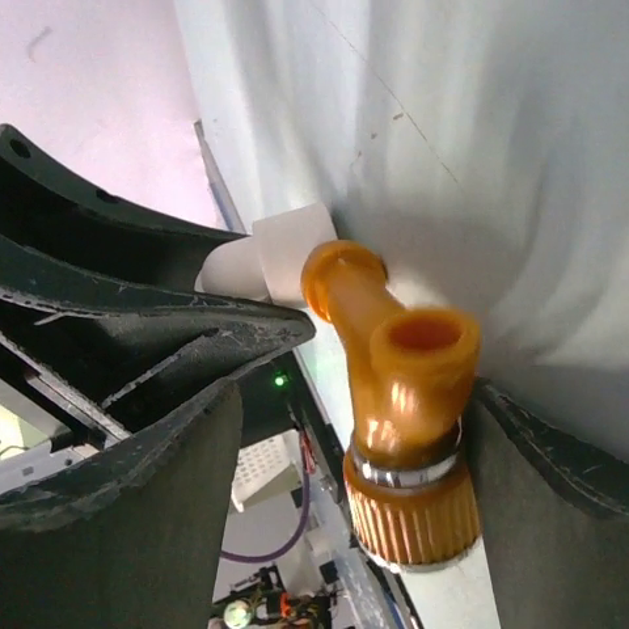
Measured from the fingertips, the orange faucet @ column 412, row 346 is 40 mm away.
